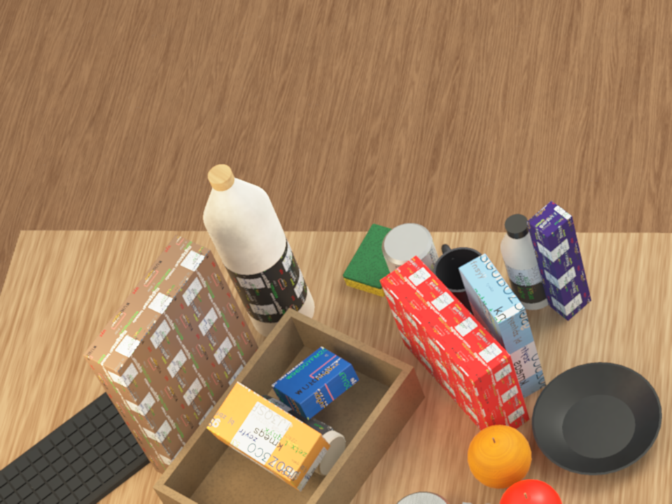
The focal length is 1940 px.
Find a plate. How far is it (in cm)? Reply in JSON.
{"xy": [596, 418], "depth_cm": 242.6}
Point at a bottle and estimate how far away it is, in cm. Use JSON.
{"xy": [255, 250], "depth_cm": 245.5}
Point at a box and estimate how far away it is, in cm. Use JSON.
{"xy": [559, 260], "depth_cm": 242.3}
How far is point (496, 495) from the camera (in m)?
2.402
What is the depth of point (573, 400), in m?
2.447
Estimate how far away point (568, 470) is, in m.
2.370
